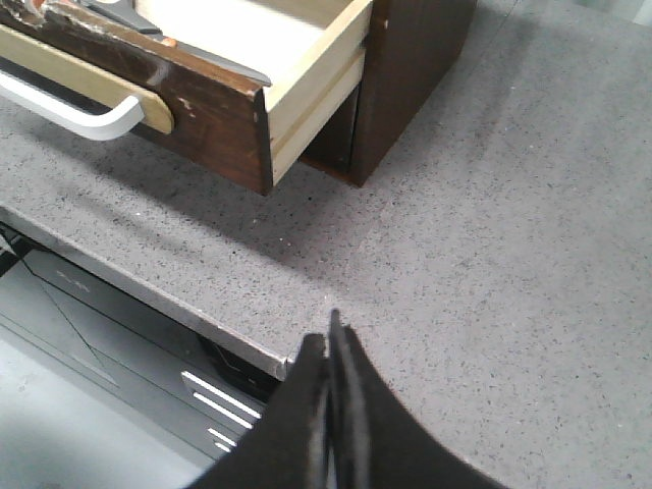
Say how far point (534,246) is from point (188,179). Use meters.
0.305

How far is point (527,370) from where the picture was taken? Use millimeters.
360

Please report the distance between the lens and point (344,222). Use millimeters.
429

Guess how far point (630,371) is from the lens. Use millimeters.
364

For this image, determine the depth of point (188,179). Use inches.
17.6

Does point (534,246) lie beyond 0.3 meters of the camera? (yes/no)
Yes.

